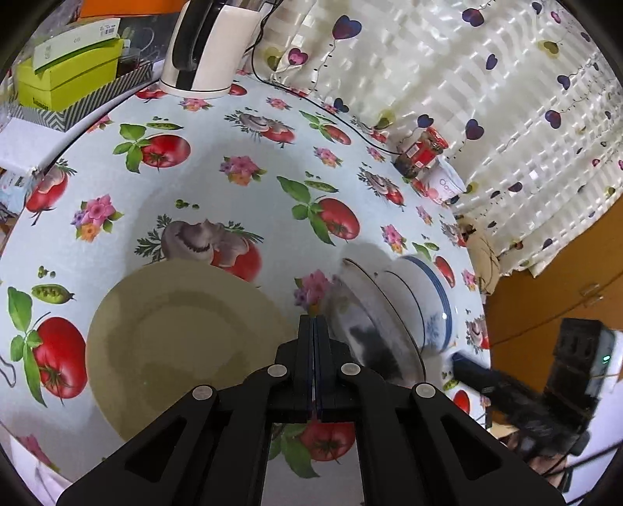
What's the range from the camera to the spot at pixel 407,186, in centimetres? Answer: roughly 50 cm
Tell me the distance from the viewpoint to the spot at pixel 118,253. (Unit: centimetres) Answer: roughly 16 cm
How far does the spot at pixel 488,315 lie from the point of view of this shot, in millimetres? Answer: roughly 901 mm
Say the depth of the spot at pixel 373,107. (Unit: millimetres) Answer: roughly 510 mm
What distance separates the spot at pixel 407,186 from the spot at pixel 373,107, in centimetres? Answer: roughly 23 cm
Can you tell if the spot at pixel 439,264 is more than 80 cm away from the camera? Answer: no
